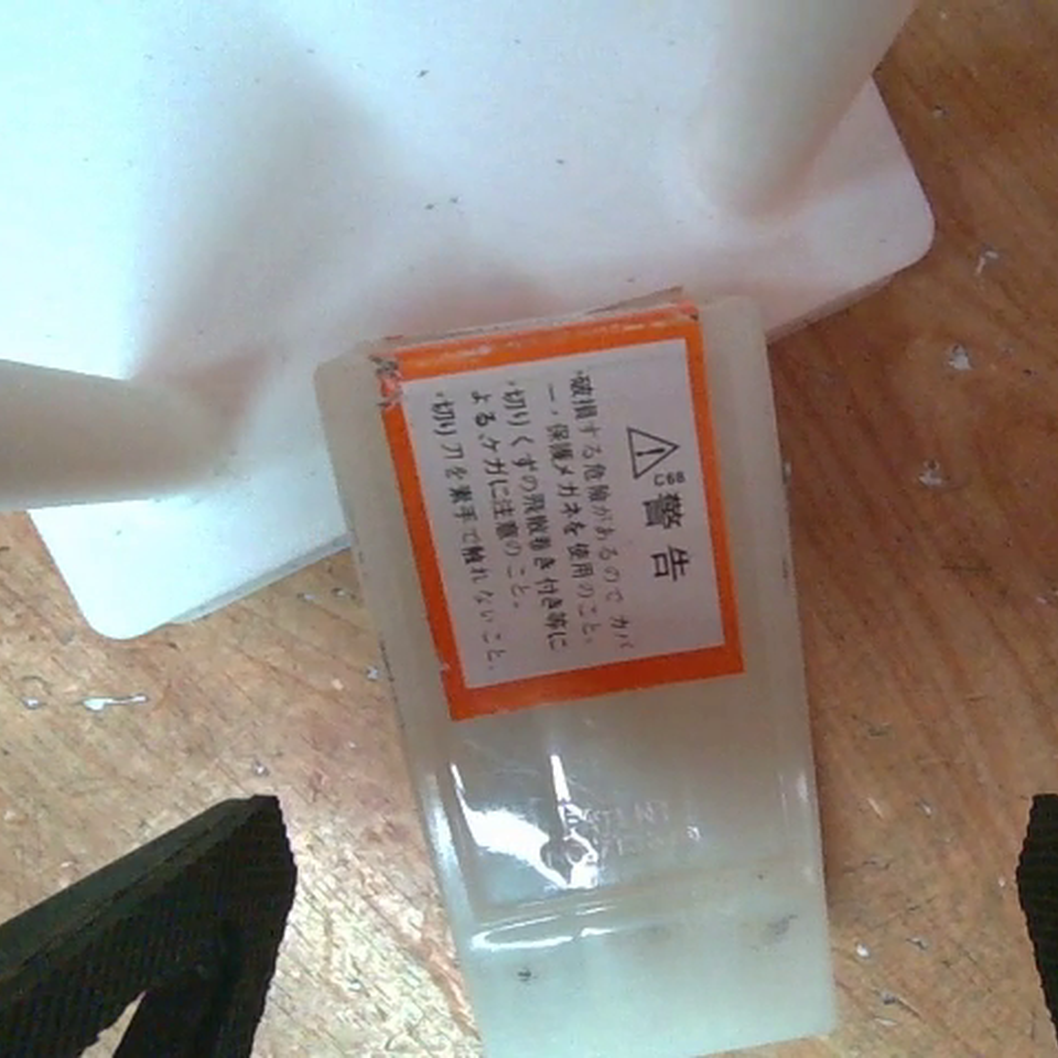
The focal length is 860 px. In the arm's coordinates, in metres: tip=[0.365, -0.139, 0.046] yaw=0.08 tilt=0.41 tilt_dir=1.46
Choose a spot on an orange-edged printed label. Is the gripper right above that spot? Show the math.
Orange-edged printed label: at (556, 446)
Going straight down, the gripper lands at: (649, 815)
Error right in the image ≈ -0.011 m
Error up in the image ≈ 0.043 m
Image right, in the arm's axes = (cos(yaw), sin(yaw)) = (cos(0.08), sin(0.08)) = (0.997, 0.080)
Image up, in the arm's axes = (-sin(yaw), cos(yaw)) = (-0.080, 0.997)
Move = error right × image right + error up × image up = -0.011 × (0.997, 0.080) + 0.043 × (-0.080, 0.997) = (-0.014, 0.042) m
Goal = tip + move = (0.365, -0.139) + (-0.014, 0.042) = (0.351, -0.097) m
Length of the move = √((-0.014)² + 0.042²) = 0.044 m
Lined up (within 0.02 m)? 0.044 ≥ 0.02, so no
